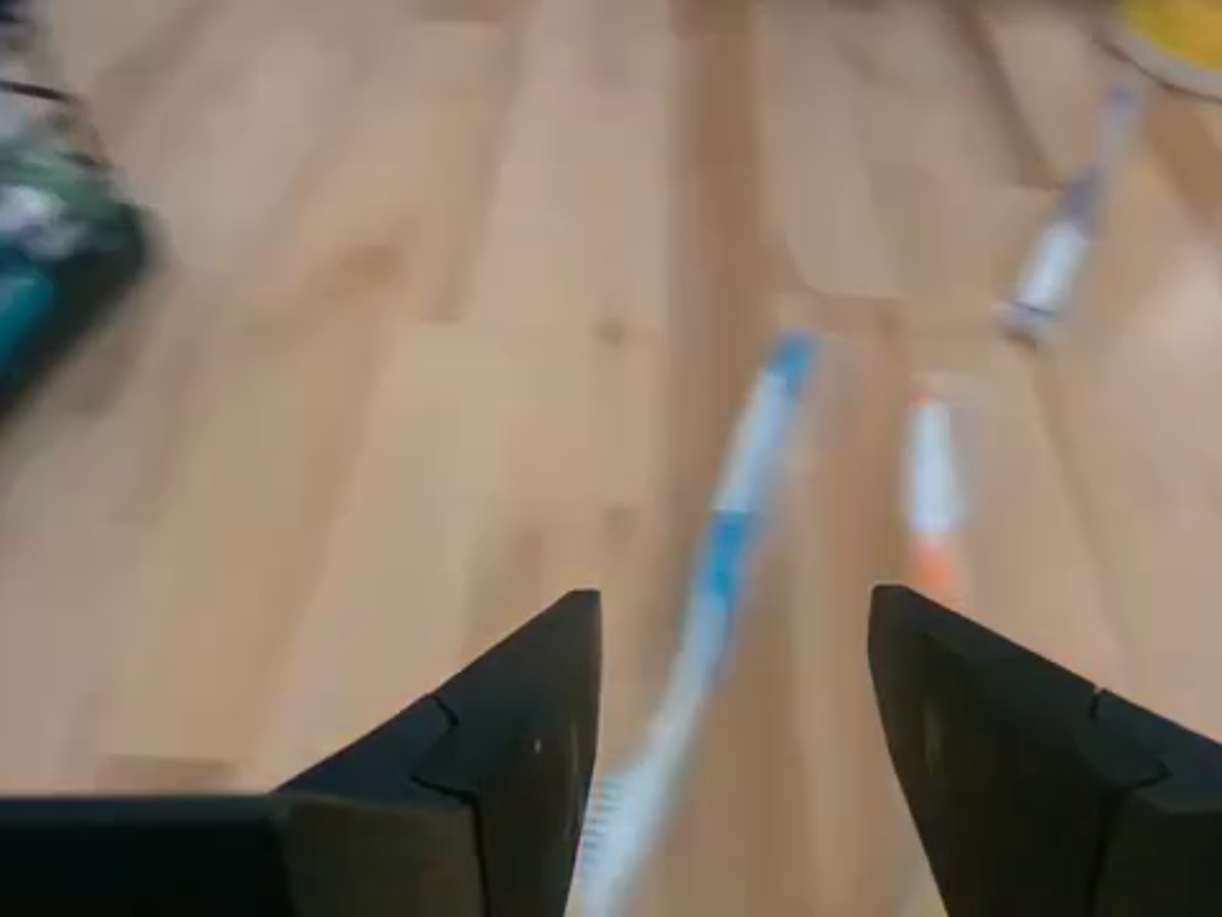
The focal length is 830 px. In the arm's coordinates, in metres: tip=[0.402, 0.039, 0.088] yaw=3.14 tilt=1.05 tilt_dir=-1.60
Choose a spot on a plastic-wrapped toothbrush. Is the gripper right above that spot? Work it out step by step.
Plastic-wrapped toothbrush: pixel (632, 801)
Going straight down, the gripper lands at: (696, 832)
Error right in the image ≈ -0.014 m
Error up in the image ≈ 0.003 m
Image right, in the arm's axes = (cos(yaw), sin(yaw)) = (cos(3.14), sin(3.14)) = (-1.000, 0.002)
Image up, in the arm's axes = (-sin(yaw), cos(yaw)) = (-0.002, -1.000)
Move = error right × image right + error up × image up = -0.014 × (-1.000, 0.002) + 0.003 × (-0.002, -1.000) = (0.014, -0.003) m
Target = tip + move = (0.402, 0.039) + (0.014, -0.003) = (0.416, 0.036) m
Length of the move = √(0.014² + (-0.003)²) = 0.014 m
Lined up (within 0.02 m)? 0.014 < 0.02, so yes
